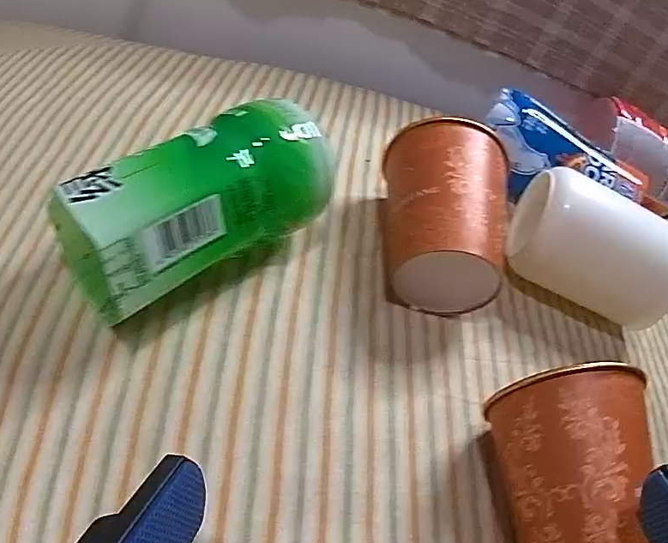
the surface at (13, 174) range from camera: 242 millimeters
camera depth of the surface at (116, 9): 365 millimeters
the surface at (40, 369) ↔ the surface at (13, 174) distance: 120 millimeters
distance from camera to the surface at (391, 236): 252 millimeters
